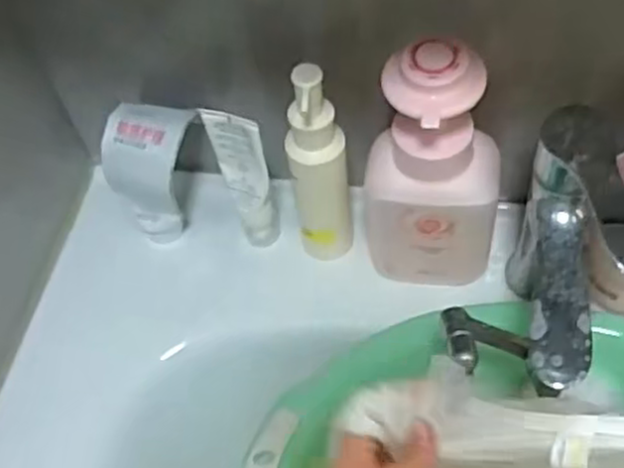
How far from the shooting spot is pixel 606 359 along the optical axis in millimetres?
530

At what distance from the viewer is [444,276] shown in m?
0.56

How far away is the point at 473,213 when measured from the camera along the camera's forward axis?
50.6 cm

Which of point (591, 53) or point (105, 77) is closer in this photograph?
point (591, 53)

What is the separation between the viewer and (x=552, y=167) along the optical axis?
451 mm

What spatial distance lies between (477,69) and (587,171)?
3.38 inches

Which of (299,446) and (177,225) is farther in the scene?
(177,225)

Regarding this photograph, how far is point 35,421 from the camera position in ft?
1.80

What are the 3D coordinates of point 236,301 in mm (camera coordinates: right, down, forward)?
(-59, 55, 596)

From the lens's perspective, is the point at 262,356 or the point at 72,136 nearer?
the point at 262,356

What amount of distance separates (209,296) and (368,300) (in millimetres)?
126

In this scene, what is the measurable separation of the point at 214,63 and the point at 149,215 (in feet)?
0.44

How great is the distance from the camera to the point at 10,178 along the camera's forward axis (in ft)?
1.86

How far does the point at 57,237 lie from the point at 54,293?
0.05 meters

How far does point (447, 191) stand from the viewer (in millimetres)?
491

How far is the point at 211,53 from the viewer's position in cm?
62.0

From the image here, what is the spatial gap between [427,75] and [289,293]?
0.769 ft

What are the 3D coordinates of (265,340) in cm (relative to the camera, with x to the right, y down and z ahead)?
(-3.6, 8.4, 58.5)

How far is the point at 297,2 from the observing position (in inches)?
21.77

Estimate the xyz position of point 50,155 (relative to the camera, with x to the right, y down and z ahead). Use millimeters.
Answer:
(-208, -62, 617)

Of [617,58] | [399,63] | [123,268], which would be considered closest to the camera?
[399,63]

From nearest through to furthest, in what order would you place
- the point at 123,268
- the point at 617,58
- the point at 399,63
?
the point at 399,63, the point at 617,58, the point at 123,268

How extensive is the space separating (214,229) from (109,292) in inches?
3.88
